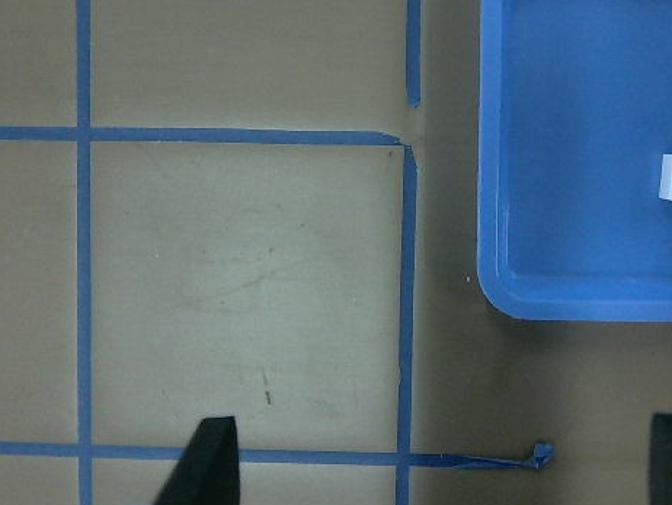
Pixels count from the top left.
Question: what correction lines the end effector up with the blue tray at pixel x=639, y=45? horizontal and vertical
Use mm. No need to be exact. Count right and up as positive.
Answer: [+162, +117]

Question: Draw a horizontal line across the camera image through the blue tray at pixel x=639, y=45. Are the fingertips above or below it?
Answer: below

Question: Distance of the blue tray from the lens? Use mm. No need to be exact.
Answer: 489

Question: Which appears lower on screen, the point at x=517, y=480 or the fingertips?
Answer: the point at x=517, y=480

